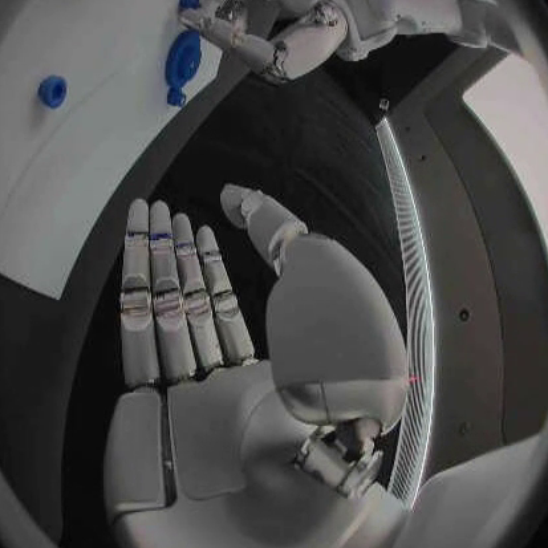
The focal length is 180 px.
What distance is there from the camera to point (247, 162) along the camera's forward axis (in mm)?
780

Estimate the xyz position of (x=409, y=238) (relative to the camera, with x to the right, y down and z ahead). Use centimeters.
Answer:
(139.3, -26.6, 153.2)

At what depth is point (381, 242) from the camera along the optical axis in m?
1.29

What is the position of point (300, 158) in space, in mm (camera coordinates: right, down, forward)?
(167, -550, 978)

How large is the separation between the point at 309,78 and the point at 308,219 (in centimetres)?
154.3

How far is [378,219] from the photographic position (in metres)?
1.36

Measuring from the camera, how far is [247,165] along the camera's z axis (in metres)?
0.78

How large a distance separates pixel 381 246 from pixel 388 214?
1.497ft

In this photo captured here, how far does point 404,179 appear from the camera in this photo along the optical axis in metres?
1.71

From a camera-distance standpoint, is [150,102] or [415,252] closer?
[150,102]

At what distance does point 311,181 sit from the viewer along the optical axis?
3.201ft

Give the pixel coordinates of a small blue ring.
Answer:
(53, 92)

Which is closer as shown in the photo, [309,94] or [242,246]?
[242,246]

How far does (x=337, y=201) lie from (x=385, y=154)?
5.631 ft

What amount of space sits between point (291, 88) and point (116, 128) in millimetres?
1591

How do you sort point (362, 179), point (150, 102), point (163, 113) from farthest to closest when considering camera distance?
point (362, 179) > point (163, 113) > point (150, 102)

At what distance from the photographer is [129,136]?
0.13 metres

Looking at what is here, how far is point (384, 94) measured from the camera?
5.900 ft
